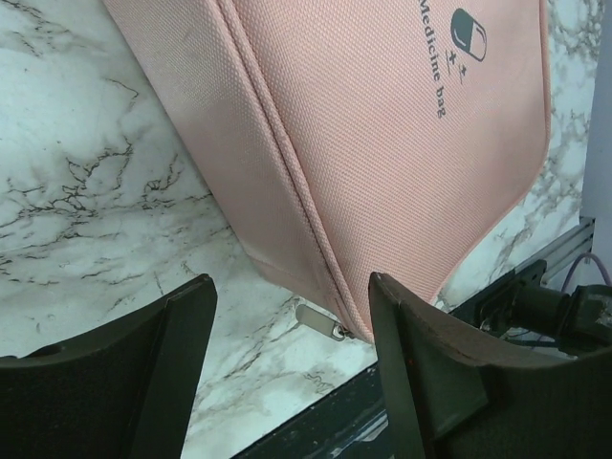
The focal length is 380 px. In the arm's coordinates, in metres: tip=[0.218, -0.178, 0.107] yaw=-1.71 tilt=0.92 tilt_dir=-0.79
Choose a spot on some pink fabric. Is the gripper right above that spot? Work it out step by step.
Pink fabric: at (347, 169)
Where the gripper would land: (196, 242)
Gap right in the image ≈ 0.021 m
Gap up in the image ≈ 0.043 m
Image right, in the arm's axes = (cos(yaw), sin(yaw)) = (cos(-1.71), sin(-1.71)) = (-0.139, -0.990)
Image up, in the arm's axes = (-sin(yaw), cos(yaw)) = (0.990, -0.139)
Move = gap right * image right + gap up * image up = 0.021 * (-0.139, -0.990) + 0.043 * (0.990, -0.139) = (0.040, -0.027) m
New position = tip + move = (0.218, -0.178) + (0.040, -0.027) = (0.258, -0.205) m
Length of the move = sqrt(0.040^2 + (-0.027)^2) = 0.048 m
Lined up (within 0.02 m)? 0.048 >= 0.02, so no
